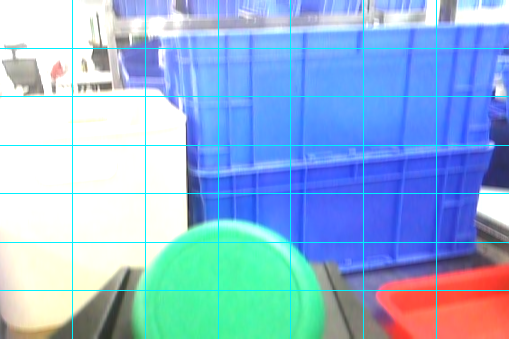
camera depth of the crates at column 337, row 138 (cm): 56
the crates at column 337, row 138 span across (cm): 15
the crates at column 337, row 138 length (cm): 40
